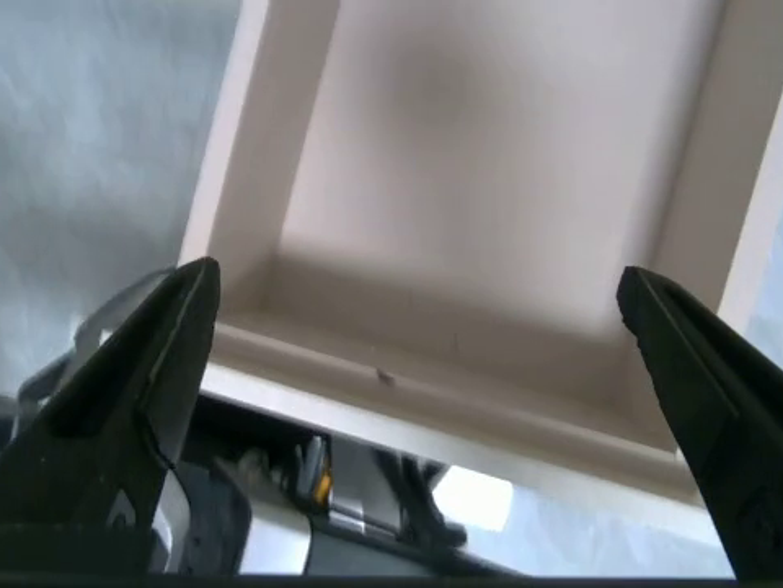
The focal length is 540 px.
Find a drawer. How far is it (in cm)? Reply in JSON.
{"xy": [486, 149], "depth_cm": 48.5}
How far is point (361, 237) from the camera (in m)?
0.497
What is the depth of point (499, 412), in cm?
35.8
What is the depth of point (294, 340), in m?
0.398
